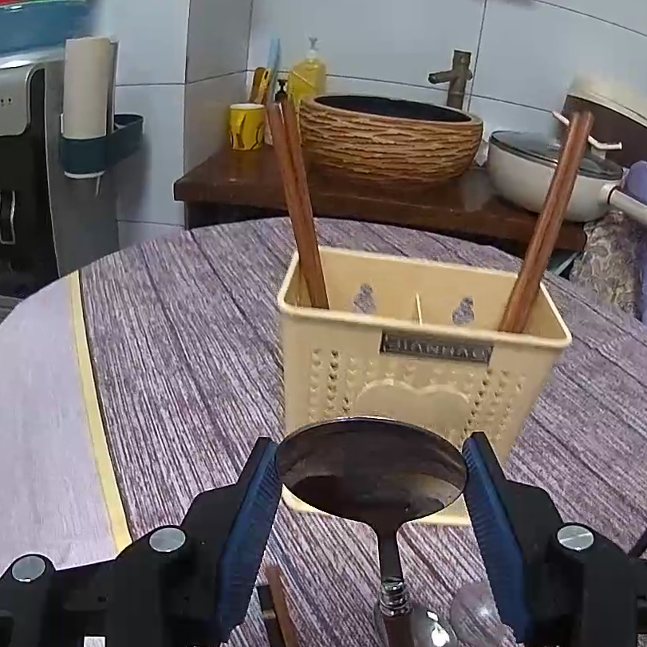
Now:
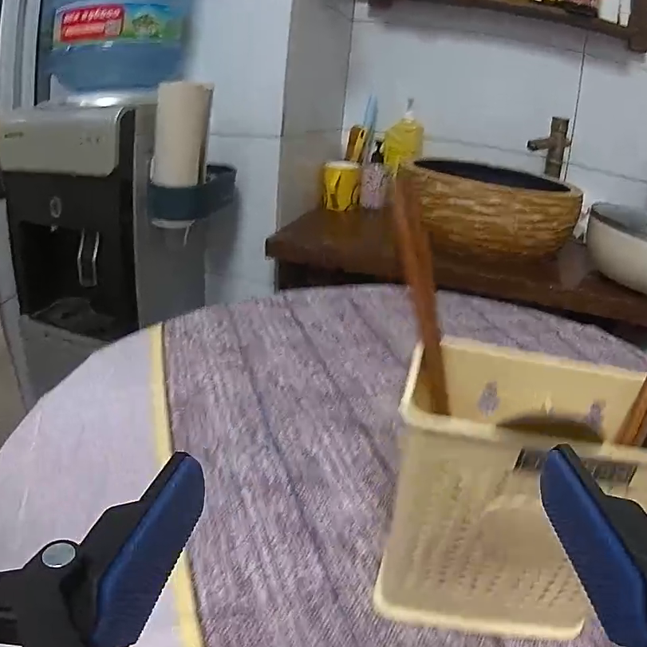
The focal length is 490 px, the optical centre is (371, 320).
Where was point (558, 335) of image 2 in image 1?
[453, 252]
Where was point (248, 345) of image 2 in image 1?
[160, 280]
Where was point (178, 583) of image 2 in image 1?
[109, 496]
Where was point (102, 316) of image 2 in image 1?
[22, 274]
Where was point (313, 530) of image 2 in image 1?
[225, 439]
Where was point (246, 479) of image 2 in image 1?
[163, 399]
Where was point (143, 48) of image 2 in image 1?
[50, 8]
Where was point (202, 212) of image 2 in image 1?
[112, 161]
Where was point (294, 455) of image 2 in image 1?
[206, 374]
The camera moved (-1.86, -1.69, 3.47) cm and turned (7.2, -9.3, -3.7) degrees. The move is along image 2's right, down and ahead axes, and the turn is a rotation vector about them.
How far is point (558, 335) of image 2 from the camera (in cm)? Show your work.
In image 1: (453, 252)
Lens distortion: too large to triangulate
Depth by eye ≈ 62.0 cm
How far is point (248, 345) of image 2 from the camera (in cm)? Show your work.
In image 1: (160, 280)
Lens distortion: too large to triangulate
Depth by eye ≈ 51.2 cm
